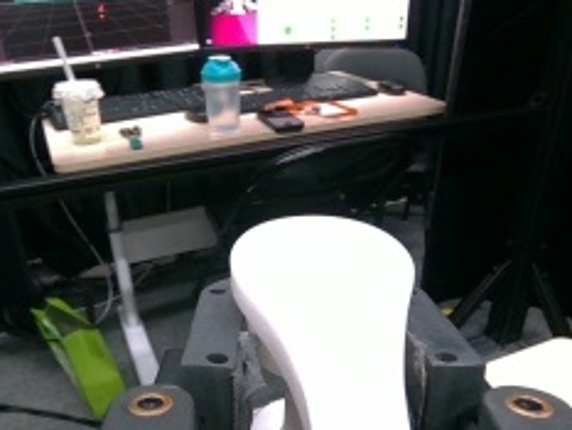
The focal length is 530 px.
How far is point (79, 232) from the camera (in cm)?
179.4
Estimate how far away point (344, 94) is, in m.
1.452
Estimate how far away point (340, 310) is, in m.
0.084
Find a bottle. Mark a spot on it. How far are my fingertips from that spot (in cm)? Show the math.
Where the fingertips would meet: pixel (307, 330), depth ≈ 11.4 cm
Bottle: pixel (222, 72), depth ≈ 118.0 cm
Ahead = object depth - fingertip depth = 118.0 - 11.4 = 106.6 cm
Right of the fingertips ≈ -9.9 cm
Down from the fingertips ≈ -50.1 cm
Straight-line distance = sqrt(ahead^2 + right^2 + down^2) = sqrt(106.6^2 + (-9.9)^2 + (-50.1)^2) = 118.2 cm
